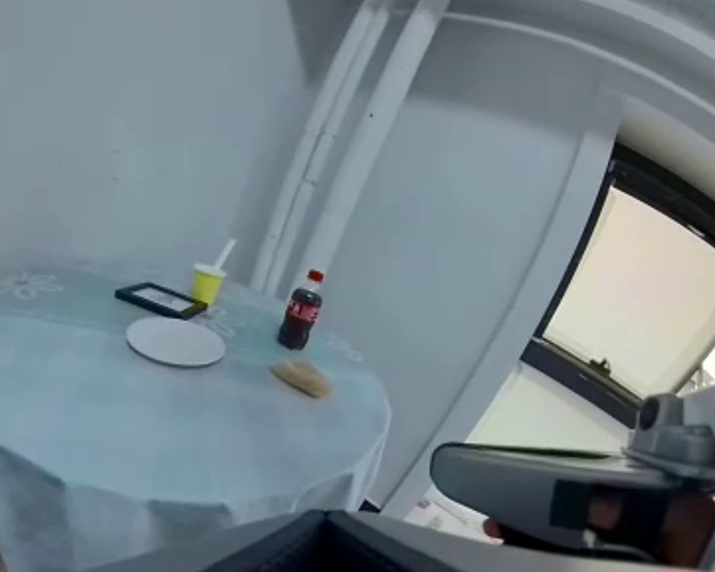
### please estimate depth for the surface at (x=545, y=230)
I'd say 0.861 m.

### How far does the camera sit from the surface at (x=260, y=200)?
Close to 1.238 m.

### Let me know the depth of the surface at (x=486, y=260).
It's roughly 0.918 m from the lens.

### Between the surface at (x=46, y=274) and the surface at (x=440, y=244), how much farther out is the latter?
About 0.537 m further away.

